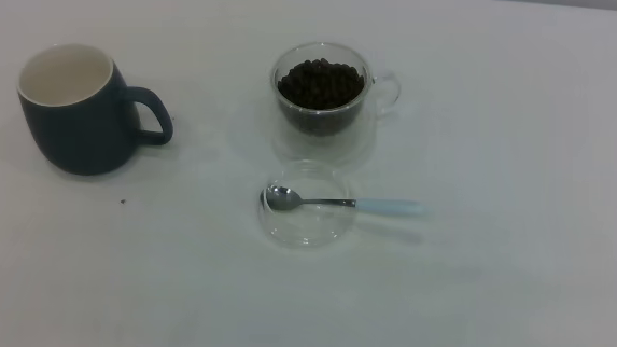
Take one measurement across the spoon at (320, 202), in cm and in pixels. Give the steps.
Real size ≈ 13.7 cm
Endpoints: (263, 196), (421, 214)
Size in the image = √((421 - 263)² + (214 - 196)²) = 159 px
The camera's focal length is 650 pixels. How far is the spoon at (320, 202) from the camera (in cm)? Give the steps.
Distance = focal length · real size / size in the image = 650 · 13.7 / 159 = 56.0 cm
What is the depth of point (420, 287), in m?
0.523
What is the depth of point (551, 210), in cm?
55.9
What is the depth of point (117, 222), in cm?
55.7
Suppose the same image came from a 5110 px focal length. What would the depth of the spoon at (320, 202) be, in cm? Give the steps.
Distance = focal length · real size / size in the image = 5110 · 13.7 / 159 = 440.3 cm
